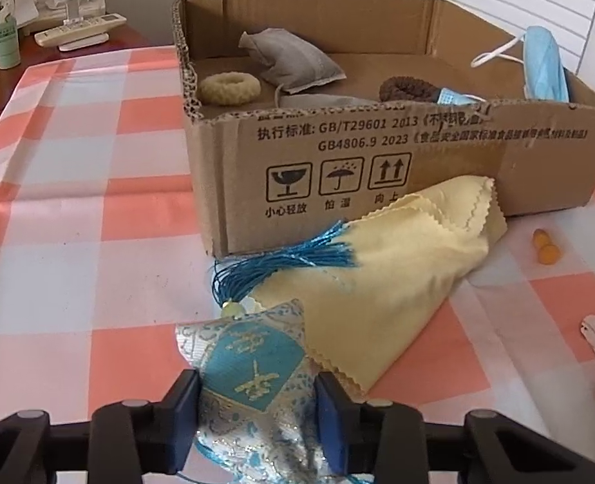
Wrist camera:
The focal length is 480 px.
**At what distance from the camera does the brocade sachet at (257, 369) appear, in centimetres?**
13.8 cm from the camera.

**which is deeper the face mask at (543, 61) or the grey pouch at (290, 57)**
The farther one is the grey pouch.

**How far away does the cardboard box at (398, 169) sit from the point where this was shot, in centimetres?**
Looks like 22.1 cm.

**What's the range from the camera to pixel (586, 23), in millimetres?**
Roughly 450 mm from the viewpoint.

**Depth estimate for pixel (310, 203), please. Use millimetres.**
That's 220 mm.

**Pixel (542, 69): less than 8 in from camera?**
No

